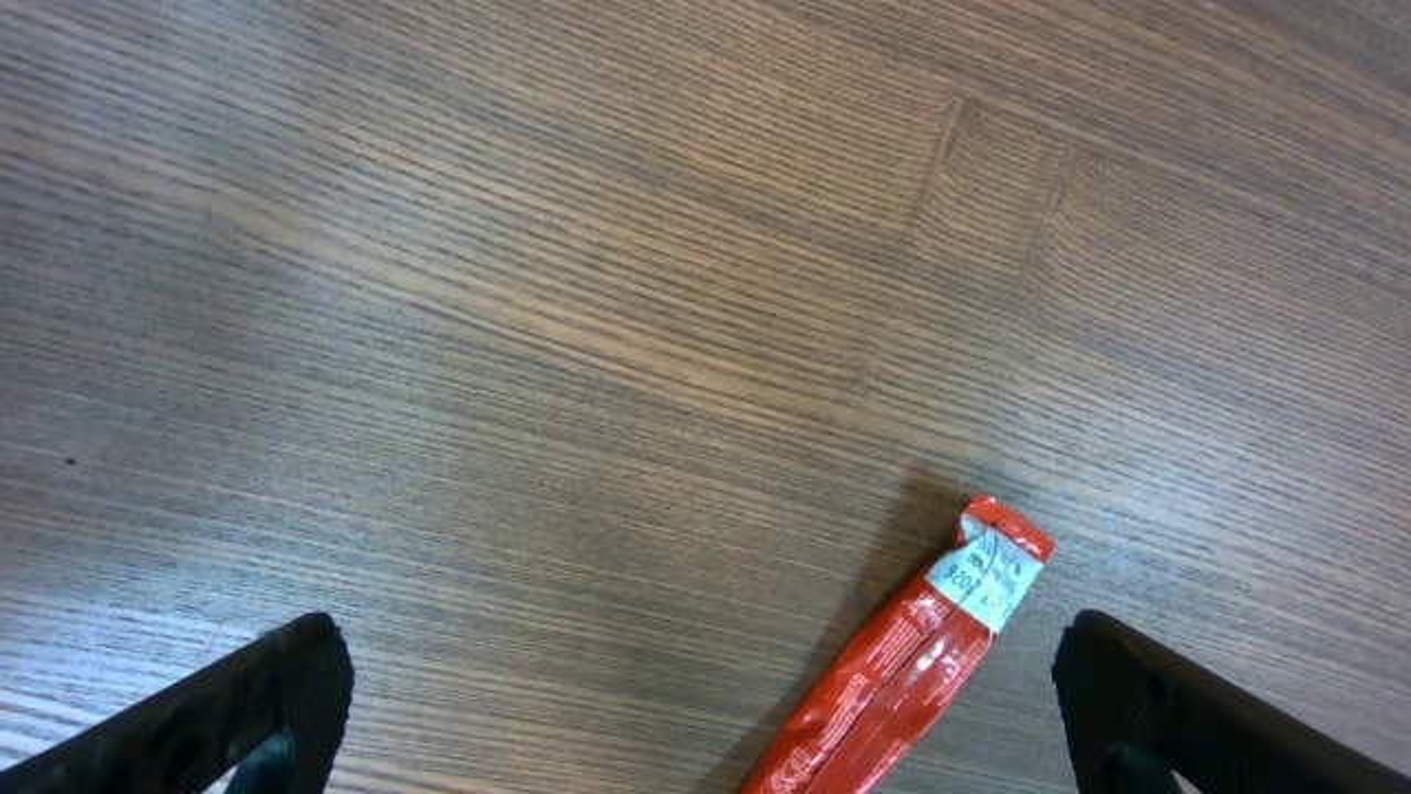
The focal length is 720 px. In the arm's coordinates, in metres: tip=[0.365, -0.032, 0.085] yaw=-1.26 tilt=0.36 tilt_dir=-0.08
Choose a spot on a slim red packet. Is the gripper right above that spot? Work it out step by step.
Slim red packet: at (885, 693)
Spot straight below the gripper: (651, 480)
Offset right in the image ≈ 0.064 m
Offset up in the image ≈ -0.059 m
Image right, in the arm's axes = (cos(yaw), sin(yaw)) = (cos(-1.26), sin(-1.26)) = (0.306, -0.952)
Image up, in the arm's axes = (-sin(yaw), cos(yaw)) = (0.952, 0.306)
Move = offset right × image right + offset up × image up = 0.064 × (0.306, -0.952) + (-0.059) × (0.952, 0.306) = (-0.037, -0.079) m
Goal = tip + move = (0.365, -0.032) + (-0.037, -0.079) = (0.328, -0.111) m
Distance to move = √((-0.037)² + (-0.079)²) = 0.087 m
Lined up (within 0.02 m)? 0.087 ≥ 0.02, so no
